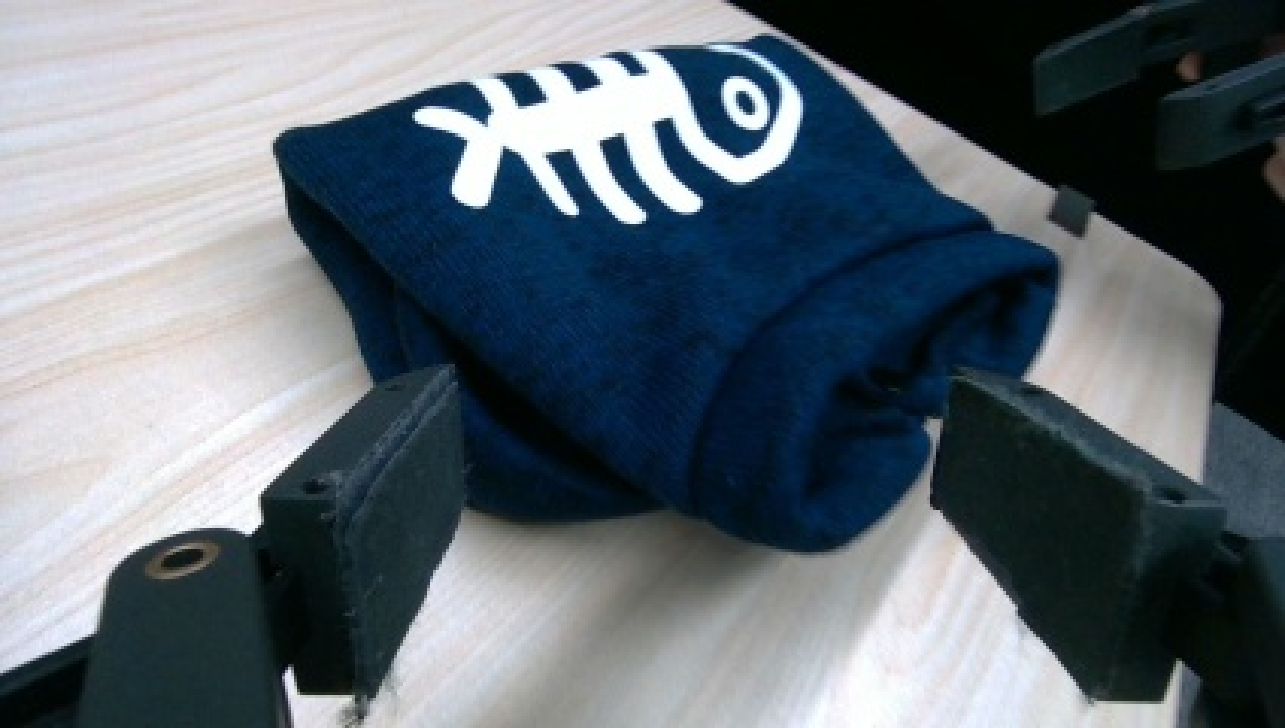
Query: Could you tell me the width of the garment?
Result: 20.2 cm, roughly.
